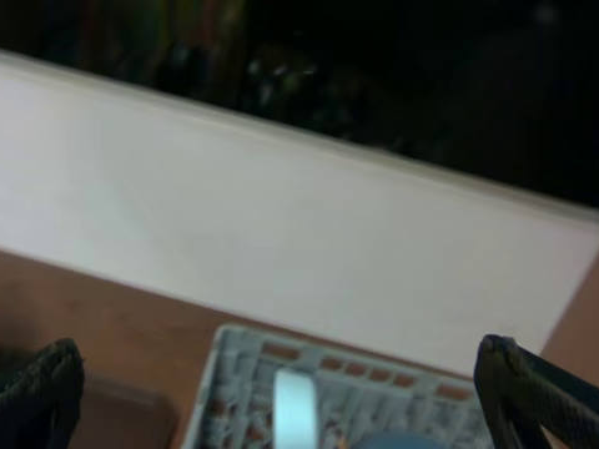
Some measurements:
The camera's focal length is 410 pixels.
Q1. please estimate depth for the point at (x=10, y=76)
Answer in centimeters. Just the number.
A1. 66.4

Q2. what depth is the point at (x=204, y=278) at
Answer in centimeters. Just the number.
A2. 78.7

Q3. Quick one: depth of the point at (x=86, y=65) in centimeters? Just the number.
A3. 69.0

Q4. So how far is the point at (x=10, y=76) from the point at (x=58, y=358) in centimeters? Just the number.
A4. 79.2

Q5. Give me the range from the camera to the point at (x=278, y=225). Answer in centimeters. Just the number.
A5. 74.6

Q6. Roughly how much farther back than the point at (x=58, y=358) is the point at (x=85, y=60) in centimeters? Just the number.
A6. 60.7

